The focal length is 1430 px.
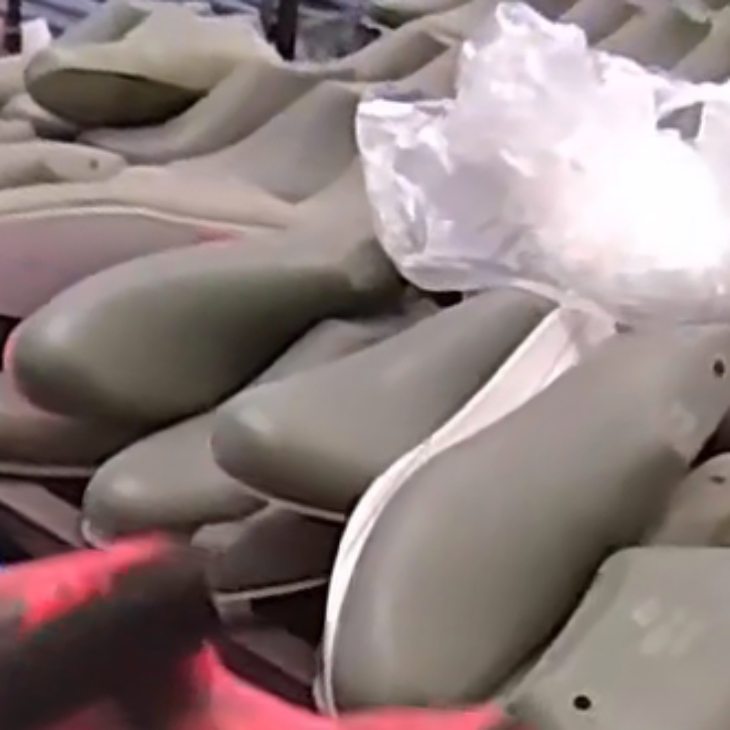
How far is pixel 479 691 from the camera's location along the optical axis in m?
0.621

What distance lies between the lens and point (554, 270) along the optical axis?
773 millimetres

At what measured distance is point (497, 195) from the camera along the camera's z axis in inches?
31.31

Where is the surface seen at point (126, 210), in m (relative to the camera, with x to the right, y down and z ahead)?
(-0.141, -0.091, 0.856)

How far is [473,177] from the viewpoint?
31.81 inches

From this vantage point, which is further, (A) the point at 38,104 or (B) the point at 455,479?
(A) the point at 38,104

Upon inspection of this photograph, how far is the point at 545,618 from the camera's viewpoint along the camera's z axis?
63.2 centimetres

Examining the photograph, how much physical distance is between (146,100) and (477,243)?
0.481 metres

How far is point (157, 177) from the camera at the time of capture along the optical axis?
0.967 metres

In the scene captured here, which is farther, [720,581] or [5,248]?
[5,248]

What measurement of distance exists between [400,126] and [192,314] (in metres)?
0.173

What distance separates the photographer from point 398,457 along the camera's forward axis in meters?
0.692

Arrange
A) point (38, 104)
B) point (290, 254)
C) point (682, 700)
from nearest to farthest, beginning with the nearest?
point (682, 700)
point (290, 254)
point (38, 104)

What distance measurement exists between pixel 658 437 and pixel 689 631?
99mm

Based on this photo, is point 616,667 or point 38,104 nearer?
point 616,667

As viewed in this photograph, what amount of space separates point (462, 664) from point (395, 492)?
0.307 feet

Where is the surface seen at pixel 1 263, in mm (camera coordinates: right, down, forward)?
(-210, -58, 832)

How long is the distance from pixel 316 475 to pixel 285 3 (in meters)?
2.091

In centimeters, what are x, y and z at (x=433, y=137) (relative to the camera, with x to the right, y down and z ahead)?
(3.9, -12.9, 82.5)

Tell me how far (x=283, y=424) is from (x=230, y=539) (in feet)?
0.232

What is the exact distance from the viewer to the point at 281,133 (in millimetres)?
1228

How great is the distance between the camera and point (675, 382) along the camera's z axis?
0.690m

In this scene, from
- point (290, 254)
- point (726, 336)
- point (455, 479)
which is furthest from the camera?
point (290, 254)
